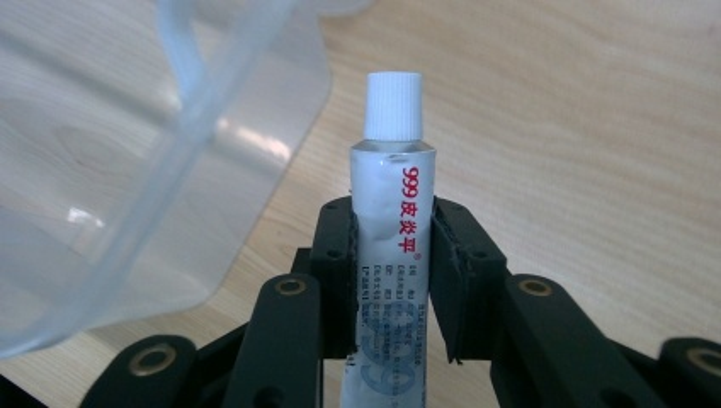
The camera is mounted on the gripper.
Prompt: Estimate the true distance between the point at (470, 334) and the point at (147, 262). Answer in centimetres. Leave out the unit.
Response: 19.6

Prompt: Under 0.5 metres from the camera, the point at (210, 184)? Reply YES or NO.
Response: YES

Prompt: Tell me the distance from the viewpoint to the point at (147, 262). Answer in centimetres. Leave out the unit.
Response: 21.0

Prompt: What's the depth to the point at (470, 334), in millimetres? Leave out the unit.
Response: 77

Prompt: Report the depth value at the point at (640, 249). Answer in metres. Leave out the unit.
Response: 0.191

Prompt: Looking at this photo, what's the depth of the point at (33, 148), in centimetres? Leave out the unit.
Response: 23.0

